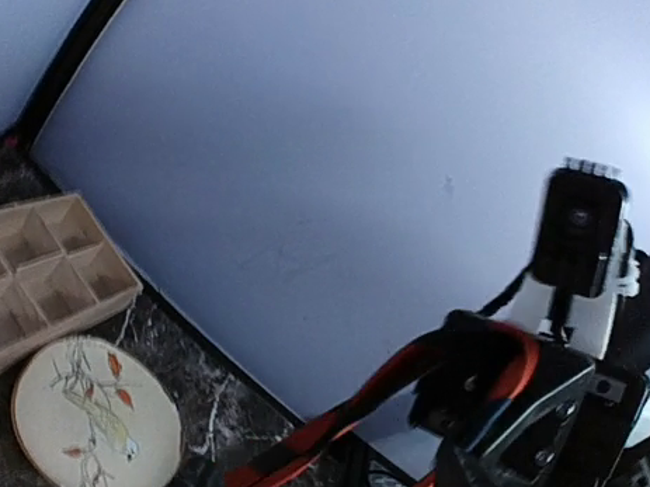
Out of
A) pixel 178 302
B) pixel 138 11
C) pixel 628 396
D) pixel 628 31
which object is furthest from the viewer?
pixel 178 302

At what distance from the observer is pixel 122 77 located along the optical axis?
60.6 cm

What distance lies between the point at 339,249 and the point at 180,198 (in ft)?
0.772

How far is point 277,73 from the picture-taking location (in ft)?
1.875

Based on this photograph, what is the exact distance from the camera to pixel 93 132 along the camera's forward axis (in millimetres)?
647

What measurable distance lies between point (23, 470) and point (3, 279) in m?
0.198

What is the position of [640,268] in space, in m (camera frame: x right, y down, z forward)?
(0.183, 0.017, 0.238)

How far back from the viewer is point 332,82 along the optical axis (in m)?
0.565

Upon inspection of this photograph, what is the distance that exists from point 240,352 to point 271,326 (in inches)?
3.14

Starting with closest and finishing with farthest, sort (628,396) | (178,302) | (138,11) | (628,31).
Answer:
(628,396) → (628,31) → (138,11) → (178,302)

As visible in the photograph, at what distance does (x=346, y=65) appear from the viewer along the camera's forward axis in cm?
55.4

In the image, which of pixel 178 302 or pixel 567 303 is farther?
pixel 178 302

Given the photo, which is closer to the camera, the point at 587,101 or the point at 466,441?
the point at 466,441

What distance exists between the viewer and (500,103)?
0.537 meters

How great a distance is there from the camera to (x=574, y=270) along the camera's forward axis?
18.2cm

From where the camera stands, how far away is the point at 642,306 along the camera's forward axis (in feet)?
0.746

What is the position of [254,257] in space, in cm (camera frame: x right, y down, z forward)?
(-9.9, 2.0, 67.7)

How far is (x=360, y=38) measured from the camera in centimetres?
53.8

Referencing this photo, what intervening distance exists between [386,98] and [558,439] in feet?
1.549

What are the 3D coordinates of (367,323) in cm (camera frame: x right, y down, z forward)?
(6.1, 11.6, 68.9)

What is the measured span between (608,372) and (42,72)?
0.740 meters

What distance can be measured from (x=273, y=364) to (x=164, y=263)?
0.232m
